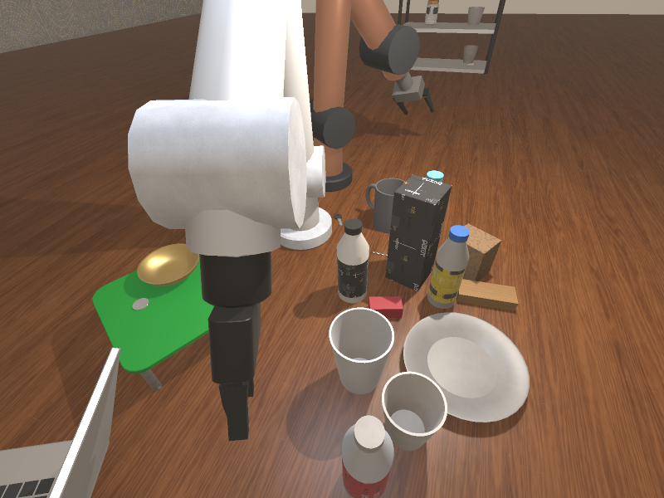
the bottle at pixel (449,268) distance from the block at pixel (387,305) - 12.7 cm
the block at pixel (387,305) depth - 59.8 cm
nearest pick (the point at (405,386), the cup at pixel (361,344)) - the point at (405,386)
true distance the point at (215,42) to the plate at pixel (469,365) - 54.1 cm
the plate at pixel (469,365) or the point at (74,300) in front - the plate at pixel (469,365)
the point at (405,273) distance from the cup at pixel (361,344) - 18.5 cm
